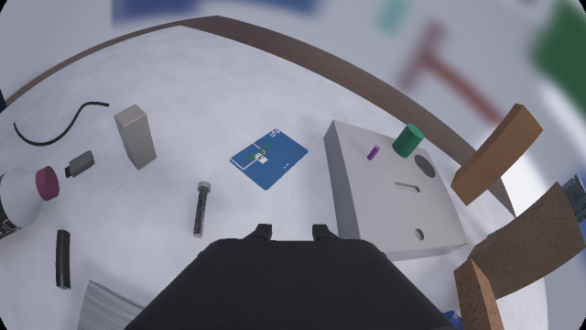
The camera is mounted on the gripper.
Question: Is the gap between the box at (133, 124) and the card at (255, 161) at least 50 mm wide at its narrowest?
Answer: yes

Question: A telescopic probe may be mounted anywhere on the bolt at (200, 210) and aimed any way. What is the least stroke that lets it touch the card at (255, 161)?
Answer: 38 mm

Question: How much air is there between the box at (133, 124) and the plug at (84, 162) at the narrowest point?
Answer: 45 mm

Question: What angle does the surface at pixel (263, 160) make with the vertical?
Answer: 90°

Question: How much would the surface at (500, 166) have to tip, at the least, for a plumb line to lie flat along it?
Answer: 0°

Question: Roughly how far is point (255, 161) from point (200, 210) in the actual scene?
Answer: 84 mm

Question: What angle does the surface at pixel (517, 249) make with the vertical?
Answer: 0°

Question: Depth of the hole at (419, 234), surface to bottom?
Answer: 5 mm

